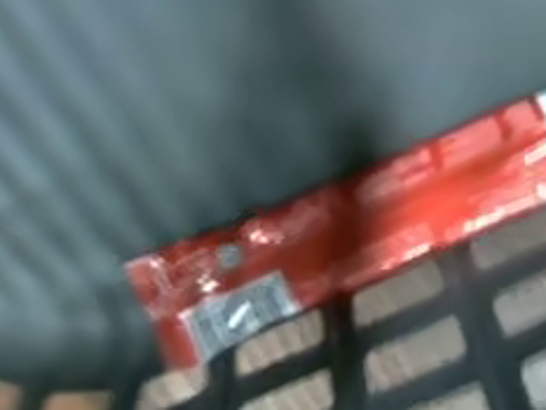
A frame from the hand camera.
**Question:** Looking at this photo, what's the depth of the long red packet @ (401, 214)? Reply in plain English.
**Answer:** 20.2 cm from the camera.

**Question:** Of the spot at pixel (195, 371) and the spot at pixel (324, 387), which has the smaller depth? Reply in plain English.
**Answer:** The spot at pixel (324, 387) sits closer.

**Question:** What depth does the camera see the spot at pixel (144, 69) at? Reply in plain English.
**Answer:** The depth is 20.7 cm.

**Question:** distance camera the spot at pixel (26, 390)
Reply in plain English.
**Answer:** Approximately 22.8 cm.

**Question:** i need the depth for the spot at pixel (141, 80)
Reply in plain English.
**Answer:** Around 20.9 cm.

